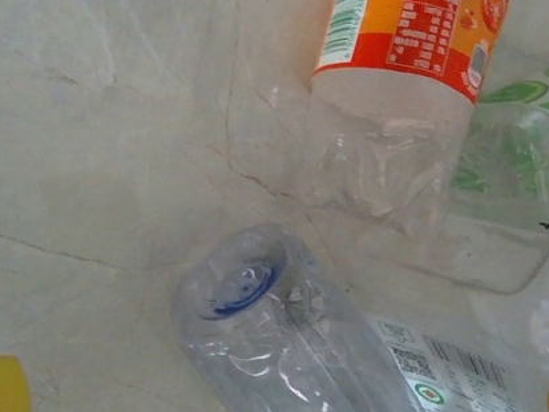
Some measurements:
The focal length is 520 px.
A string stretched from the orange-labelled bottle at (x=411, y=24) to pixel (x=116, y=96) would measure 0.092 m.
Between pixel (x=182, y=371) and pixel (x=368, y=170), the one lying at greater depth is pixel (x=182, y=371).
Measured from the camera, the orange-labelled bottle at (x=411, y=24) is 0.155 m away.
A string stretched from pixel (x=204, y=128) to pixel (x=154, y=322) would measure 0.067 m.
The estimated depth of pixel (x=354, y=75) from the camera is 0.159 m.
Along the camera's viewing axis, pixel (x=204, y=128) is 0.176 m out.
